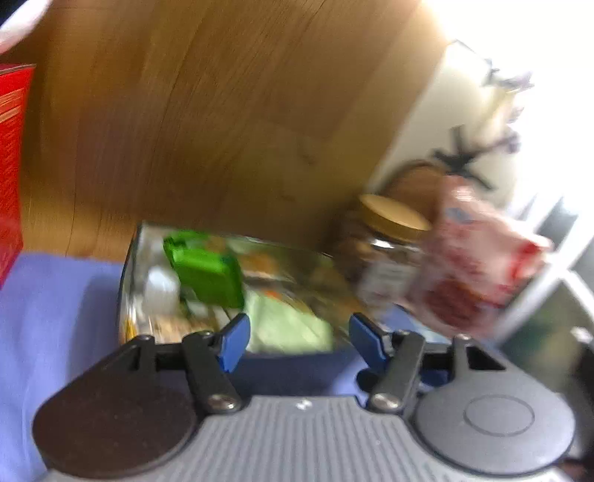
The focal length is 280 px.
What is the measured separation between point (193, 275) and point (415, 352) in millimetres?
190

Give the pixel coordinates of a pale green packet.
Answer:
[285,323]

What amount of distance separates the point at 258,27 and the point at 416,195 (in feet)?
0.989

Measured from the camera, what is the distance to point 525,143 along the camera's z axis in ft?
0.995

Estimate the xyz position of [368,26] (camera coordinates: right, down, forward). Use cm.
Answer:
(6.5, -22.8, 20.1)

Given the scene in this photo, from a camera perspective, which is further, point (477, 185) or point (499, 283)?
point (477, 185)

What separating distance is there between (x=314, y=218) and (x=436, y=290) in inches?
8.86

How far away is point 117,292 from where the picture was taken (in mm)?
222

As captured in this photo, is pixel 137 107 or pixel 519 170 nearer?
pixel 137 107

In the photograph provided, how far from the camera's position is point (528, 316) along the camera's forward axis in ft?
1.484

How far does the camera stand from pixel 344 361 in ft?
0.735

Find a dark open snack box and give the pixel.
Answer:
(128, 296)

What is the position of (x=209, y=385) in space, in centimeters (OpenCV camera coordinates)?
(-2.5, 3.5, 6.5)

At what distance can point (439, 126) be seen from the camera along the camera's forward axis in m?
0.324

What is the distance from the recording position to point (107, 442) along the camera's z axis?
38 mm

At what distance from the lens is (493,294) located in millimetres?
358

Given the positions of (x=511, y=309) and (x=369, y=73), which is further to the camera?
(x=511, y=309)

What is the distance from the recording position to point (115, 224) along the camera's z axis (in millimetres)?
261

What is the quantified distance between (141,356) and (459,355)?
0.105 meters
